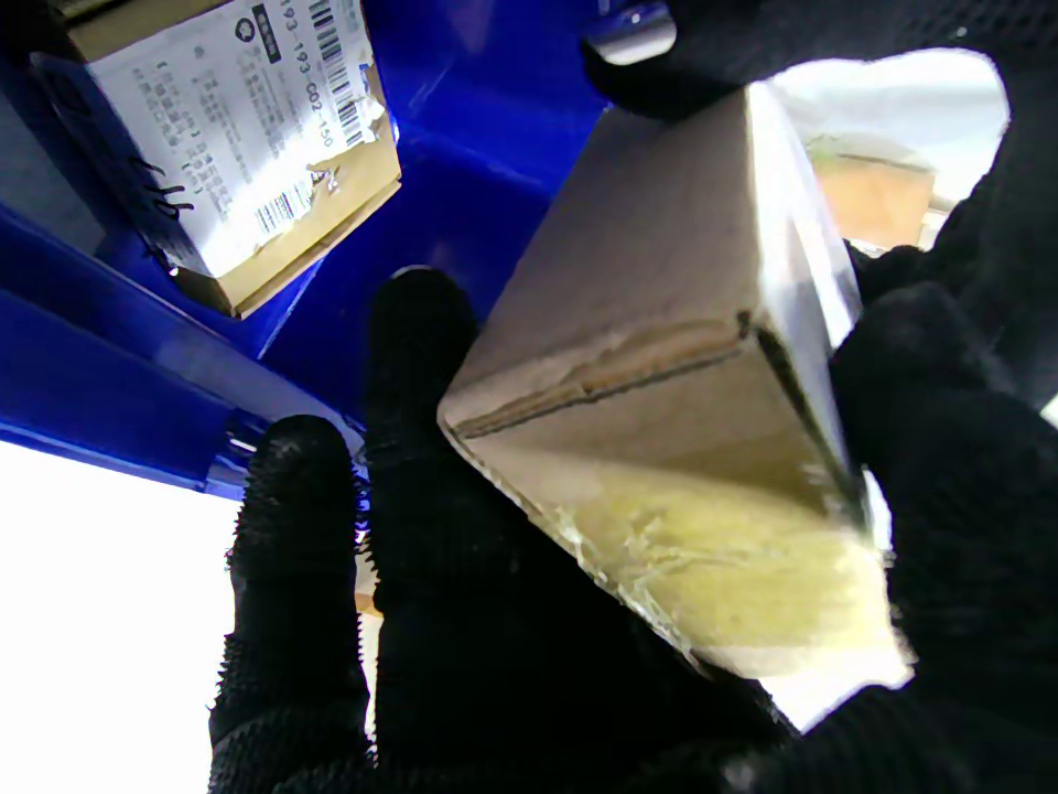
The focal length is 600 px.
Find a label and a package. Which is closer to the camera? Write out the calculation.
Label: pixel (237, 95), depth ≈ 19.7 cm
Package: pixel (638, 409), depth ≈ 7.4 cm
Comparison: 7.4 < 19.7
Closer to the camera: package
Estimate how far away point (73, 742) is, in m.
0.279
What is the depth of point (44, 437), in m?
0.076
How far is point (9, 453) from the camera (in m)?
0.207
